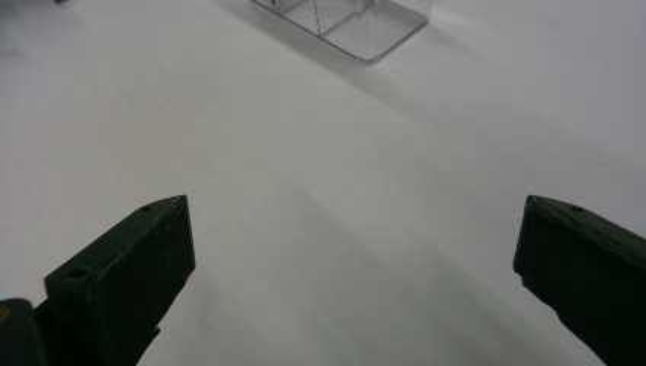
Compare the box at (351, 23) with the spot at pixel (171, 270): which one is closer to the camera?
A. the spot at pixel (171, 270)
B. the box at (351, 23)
A
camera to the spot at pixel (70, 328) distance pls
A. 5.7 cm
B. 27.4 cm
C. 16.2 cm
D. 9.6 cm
A
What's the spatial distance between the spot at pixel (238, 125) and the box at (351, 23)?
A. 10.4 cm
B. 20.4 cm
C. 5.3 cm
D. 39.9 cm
A
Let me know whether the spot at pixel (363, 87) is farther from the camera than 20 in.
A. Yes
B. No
B
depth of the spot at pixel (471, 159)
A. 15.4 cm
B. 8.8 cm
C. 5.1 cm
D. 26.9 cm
A
